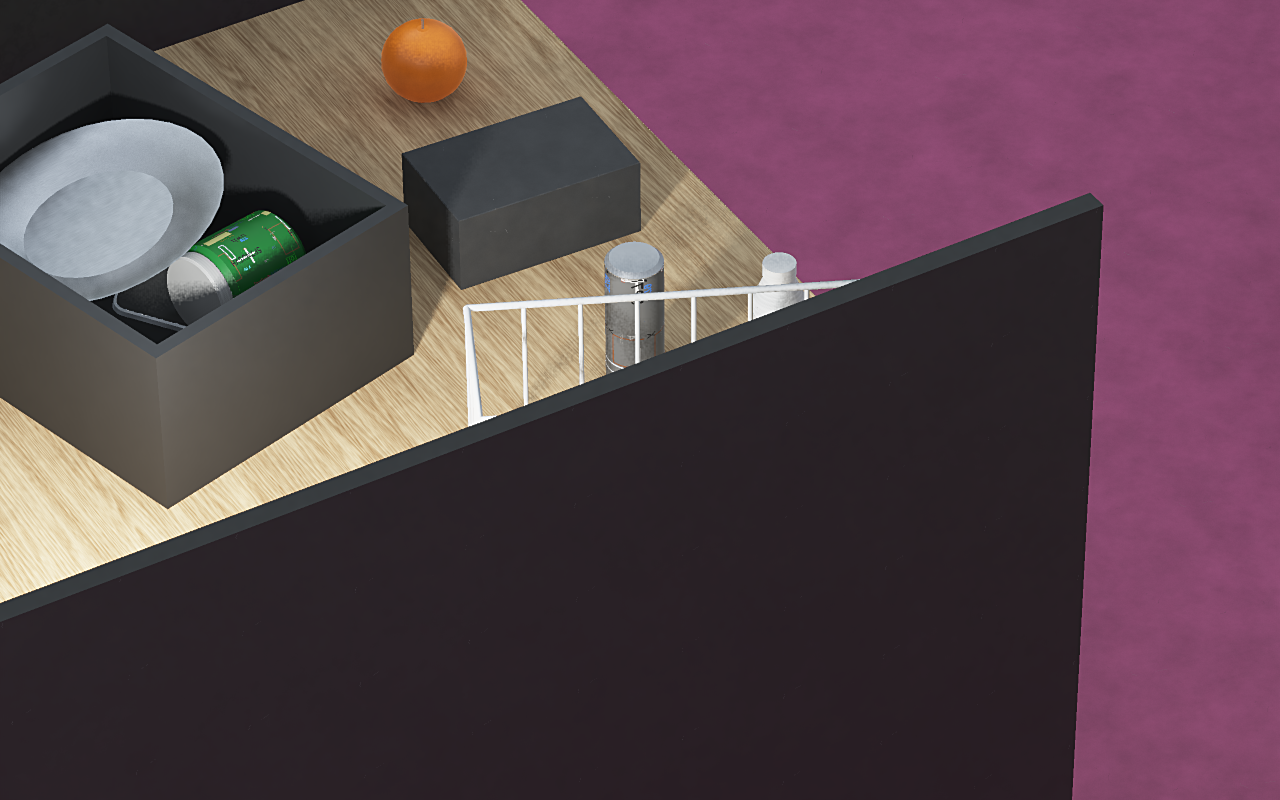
distance camera point (157, 192)
A. 1.65m
B. 2.95m
C. 0.92m
D. 5.29m
D. 5.29m
What distance separates point (311, 596) from the camera?
A. 2.23m
B. 4.60m
B. 4.60m
What's the distance to the plate at (110, 203) from the camera position?
A. 5.29m
B. 10.31m
A. 5.29m
Estimate the camera's range to the jar at (231, 263).
A. 10.88m
B. 7.51m
C. 5.18m
C. 5.18m
depth from camera for the can at (633, 278)
A. 3.40m
B. 7.85m
C. 5.16m
C. 5.16m
Given point (209, 467) and point (686, 143), return the one farther from the camera.
A. point (686, 143)
B. point (209, 467)
A. point (686, 143)
